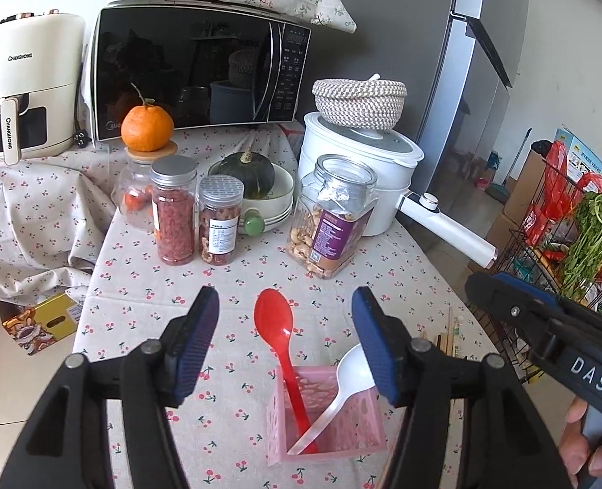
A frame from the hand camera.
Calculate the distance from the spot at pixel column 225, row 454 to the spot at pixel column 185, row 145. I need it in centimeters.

~54.7 cm

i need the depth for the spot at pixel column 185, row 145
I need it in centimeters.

~51.5 cm

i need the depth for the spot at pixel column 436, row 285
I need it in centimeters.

~45.6 cm

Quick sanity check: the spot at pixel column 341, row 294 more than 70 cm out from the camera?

no

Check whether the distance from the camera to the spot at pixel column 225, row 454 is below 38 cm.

yes

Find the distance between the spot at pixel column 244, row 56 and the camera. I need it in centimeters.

~43.5 cm

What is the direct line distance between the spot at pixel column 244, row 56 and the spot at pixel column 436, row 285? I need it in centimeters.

~56.6 cm

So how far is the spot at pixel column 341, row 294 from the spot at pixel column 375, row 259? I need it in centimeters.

~11.9 cm

